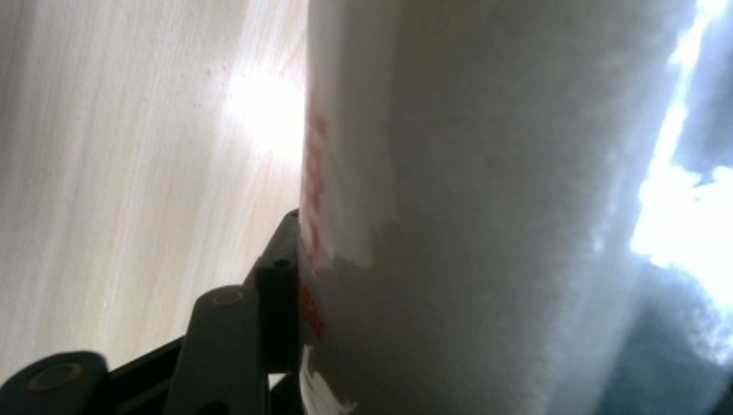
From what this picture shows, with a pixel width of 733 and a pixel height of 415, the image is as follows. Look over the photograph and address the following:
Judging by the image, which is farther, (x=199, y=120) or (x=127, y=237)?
(x=199, y=120)

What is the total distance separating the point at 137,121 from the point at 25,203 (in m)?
0.055

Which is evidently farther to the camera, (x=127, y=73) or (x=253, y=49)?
(x=253, y=49)

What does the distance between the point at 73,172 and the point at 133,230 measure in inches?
1.80

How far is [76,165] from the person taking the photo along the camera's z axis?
14.9 cm

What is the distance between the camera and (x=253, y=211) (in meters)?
0.294

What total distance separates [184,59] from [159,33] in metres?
0.019

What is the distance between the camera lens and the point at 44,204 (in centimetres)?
14.2

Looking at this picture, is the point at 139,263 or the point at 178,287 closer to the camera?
the point at 139,263

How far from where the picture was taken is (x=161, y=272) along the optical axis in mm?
214

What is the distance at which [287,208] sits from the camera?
35.1 centimetres

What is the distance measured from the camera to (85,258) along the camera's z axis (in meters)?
0.165

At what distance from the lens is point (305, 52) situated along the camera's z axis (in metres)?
0.299

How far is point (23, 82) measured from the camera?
0.410ft

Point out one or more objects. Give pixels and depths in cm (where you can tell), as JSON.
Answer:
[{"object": "pale wooden table", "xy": [130, 156], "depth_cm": 17.3}, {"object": "bag", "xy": [483, 199]}]

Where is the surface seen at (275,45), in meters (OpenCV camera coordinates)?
(-0.063, -0.112, 0.260)

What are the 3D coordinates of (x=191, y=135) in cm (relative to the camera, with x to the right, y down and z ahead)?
(-9.6, -3.9, 20.6)

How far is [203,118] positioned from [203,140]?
0.013 m
